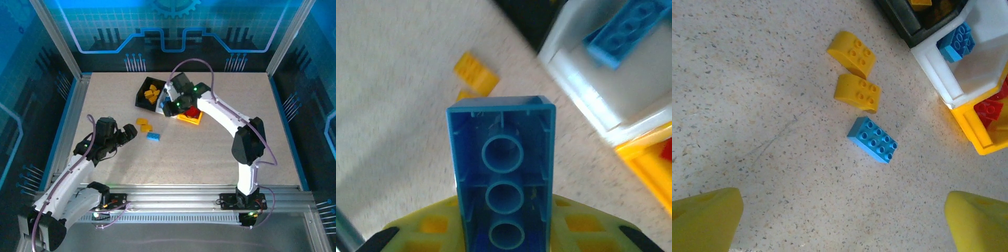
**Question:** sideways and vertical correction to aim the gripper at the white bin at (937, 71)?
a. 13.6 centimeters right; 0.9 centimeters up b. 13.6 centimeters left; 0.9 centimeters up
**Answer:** a

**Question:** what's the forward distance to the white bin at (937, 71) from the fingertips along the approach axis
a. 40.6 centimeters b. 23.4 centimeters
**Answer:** b

